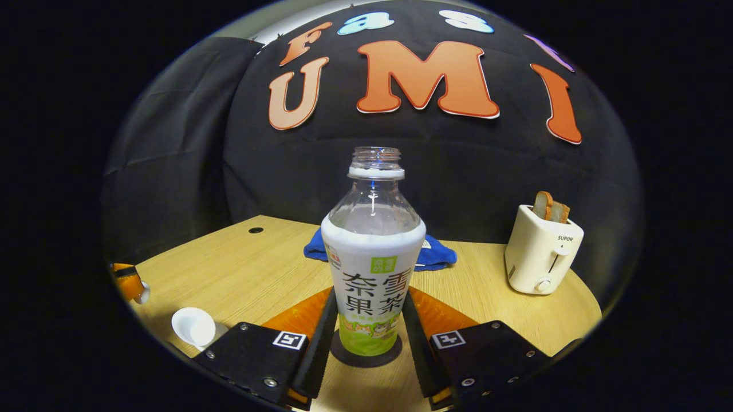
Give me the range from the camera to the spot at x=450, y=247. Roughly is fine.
Approximately 41 cm.
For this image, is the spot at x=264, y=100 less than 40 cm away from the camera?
No.
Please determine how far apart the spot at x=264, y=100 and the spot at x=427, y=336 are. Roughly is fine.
Approximately 81 cm.
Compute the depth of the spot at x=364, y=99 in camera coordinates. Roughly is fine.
Approximately 36 cm.
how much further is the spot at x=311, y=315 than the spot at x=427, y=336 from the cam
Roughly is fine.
Approximately 2 cm.
